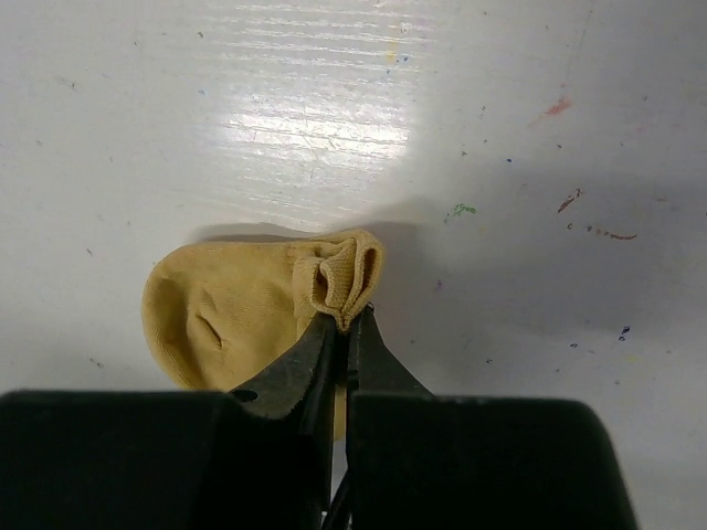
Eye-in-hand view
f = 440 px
From this vantage point, how far off is point (44, 74)?
A: 0.156 metres B: 0.037 metres C: 0.076 metres D: 0.320 metres
A
In this picture, how far from the camera is point (240, 201)?
A: 0.160 metres B: 0.111 metres C: 0.054 metres D: 0.078 metres
A
Of point (520, 246) and point (368, 375), which is a longer way from the camera?
A: point (520, 246) B: point (368, 375)
A
In three-dimensional space, how far apart are point (240, 201) and point (78, 126)?
A: 0.070 metres B: 0.042 metres C: 0.025 metres
A
Could you check if point (434, 103) is closer to the camera than 0.16 metres?
A: Yes B: No
A
